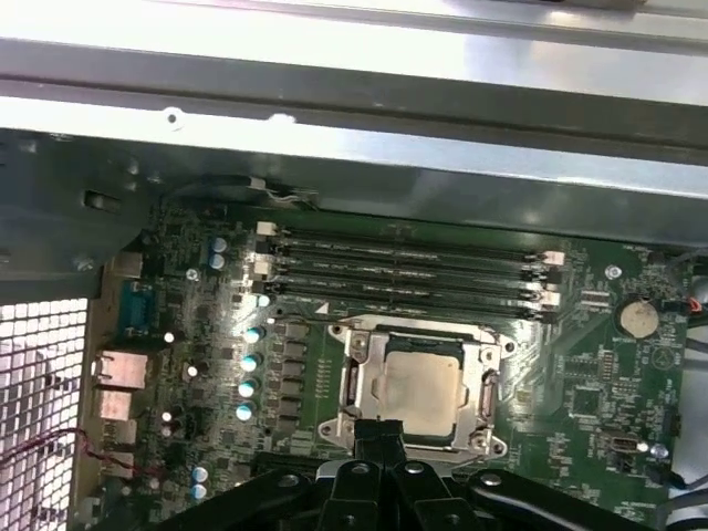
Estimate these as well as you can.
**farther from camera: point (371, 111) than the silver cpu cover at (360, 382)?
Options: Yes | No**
No

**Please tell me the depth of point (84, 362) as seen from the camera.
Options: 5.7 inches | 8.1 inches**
8.1 inches

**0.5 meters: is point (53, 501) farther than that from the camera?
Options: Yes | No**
No

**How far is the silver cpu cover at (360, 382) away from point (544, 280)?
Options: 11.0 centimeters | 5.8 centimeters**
11.0 centimeters

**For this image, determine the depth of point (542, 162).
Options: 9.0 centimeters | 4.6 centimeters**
9.0 centimeters

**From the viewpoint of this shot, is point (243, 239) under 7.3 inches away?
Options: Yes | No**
No

